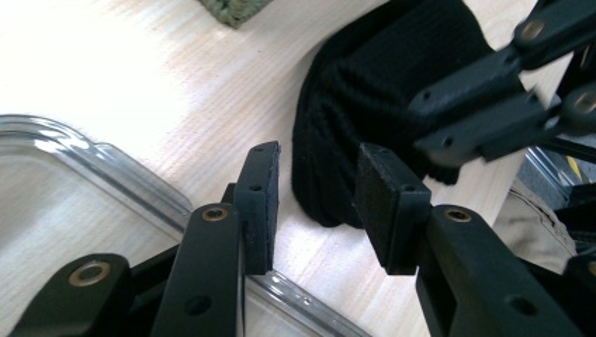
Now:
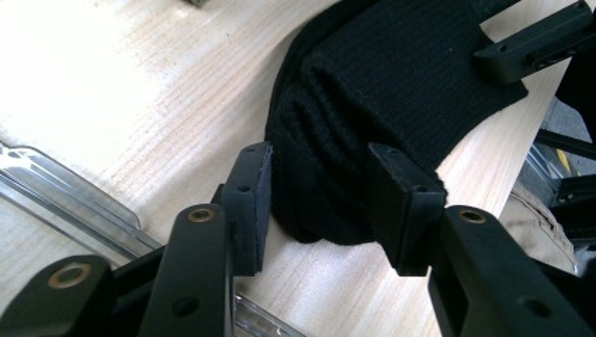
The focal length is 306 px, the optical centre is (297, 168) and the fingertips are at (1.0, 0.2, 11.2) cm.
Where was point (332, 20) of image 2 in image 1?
[347, 38]
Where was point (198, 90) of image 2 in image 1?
[236, 98]
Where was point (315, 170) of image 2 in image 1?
[338, 163]
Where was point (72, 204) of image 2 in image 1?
[140, 189]
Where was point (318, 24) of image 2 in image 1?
[336, 42]
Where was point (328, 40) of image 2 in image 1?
[345, 55]
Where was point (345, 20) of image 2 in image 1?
[359, 38]
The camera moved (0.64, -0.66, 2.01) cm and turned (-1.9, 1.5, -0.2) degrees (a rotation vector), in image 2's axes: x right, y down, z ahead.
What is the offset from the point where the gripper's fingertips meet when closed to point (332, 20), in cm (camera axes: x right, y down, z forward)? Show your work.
Match in image 1: (347, 38)
Lens distortion: small
Without the rotation = (347, 38) rotated by (1.9, -1.5, 0.2) degrees = (340, 27)
Shift in x = 340 - 332 = 8 px, too small to triangulate
Estimated depth ~ 12.2 cm
Right of the camera = (x - centre x) * depth / focal length = (332 - 297) * 12.2 / 306 = 1.4 cm
Down from the camera = (y - centre y) * depth / focal length = (20 - 168) * 12.2 / 306 = -5.9 cm
From the fingertips = (right, down, depth) - fingertips = (1.4, -5.9, 12.2) - (1.0, 0.2, 11.2) = (0.4, -6.1, 1.0) cm
Between the fingers? no
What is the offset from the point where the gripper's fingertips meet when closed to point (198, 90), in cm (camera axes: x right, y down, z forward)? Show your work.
Match in image 1: (236, 98)
Lens distortion: small
Without the rotation = (236, 98) rotated by (1.9, -1.5, 0.2) degrees = (227, 87)
Shift in x = 227 - 198 = 29 px
Pixels from centre = 227 - 297 = -70 px
Depth = (focal length * move right - pixels from centre * move ahead) / shift = (306 * 0.64 - (-70) * 2.01) / 29 = (195.84 - (-140.7)) / 29 = 336.54 / 29 = 11.6 cm
Right of the camera = (x - centre x) * depth / focal length = (198 - 297) * 11.6 / 306 = -3.8 cm
Down from the camera = (y - centre y) * depth / focal length = (90 - 168) * 11.6 / 306 = -3.0 cm
From the fingertips = (right, down, depth) - fingertips = (-3.8, -3.0, 11.6) - (1.0, 0.2, 11.2) = (-4.8, -3.2, 0.4) cm
Between the fingers? no
